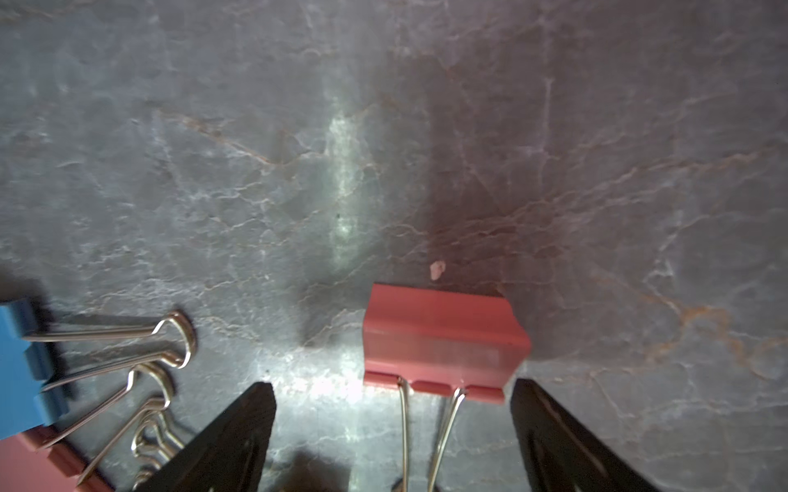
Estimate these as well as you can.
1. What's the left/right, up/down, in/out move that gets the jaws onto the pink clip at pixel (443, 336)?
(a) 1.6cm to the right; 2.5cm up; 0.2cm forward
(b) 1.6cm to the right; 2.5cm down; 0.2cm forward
(a)
